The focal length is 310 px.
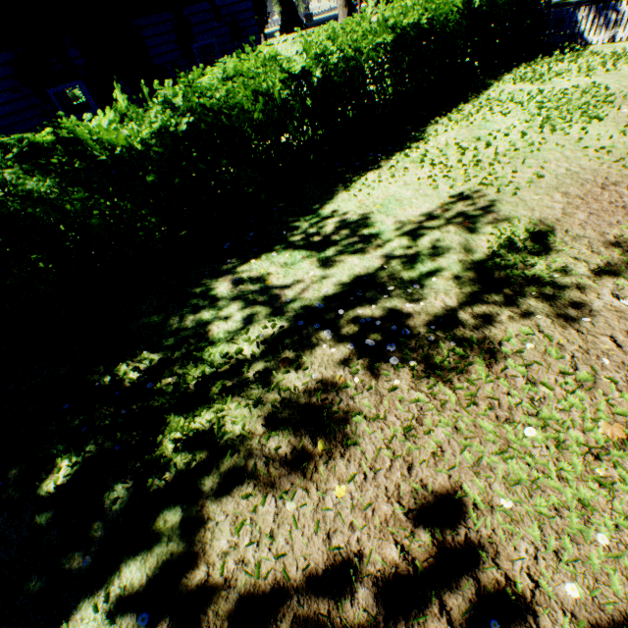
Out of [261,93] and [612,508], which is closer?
[612,508]

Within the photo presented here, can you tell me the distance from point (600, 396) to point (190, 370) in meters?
4.17

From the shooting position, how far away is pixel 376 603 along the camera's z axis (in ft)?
7.09

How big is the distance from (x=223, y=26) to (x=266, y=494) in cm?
1531

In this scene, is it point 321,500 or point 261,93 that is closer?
point 321,500

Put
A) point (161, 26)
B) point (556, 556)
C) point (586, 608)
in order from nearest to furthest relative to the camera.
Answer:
point (586, 608), point (556, 556), point (161, 26)

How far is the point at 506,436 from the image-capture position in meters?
2.64

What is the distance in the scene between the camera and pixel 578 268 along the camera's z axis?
3.90m

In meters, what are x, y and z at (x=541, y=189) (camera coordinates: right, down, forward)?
(3.69, -2.02, 5.10)

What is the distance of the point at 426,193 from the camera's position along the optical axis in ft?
18.9

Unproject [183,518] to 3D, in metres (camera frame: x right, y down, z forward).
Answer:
(-1.14, 1.78, 2.73)

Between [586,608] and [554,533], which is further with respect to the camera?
[554,533]

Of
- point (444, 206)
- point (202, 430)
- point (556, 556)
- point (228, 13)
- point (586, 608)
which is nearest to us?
point (586, 608)

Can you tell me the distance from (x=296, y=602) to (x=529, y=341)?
3.14 meters

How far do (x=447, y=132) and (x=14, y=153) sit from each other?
8.51 metres

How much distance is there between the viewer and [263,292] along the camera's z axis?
185 inches

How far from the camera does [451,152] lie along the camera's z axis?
265 inches

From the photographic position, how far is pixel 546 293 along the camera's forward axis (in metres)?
3.73

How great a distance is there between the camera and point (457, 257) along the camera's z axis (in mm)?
4371

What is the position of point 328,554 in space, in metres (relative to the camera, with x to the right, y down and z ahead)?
(0.11, 1.83, 2.39)

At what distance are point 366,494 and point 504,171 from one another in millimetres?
5993

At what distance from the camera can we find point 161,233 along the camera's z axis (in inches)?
221

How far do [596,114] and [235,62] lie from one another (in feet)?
24.8
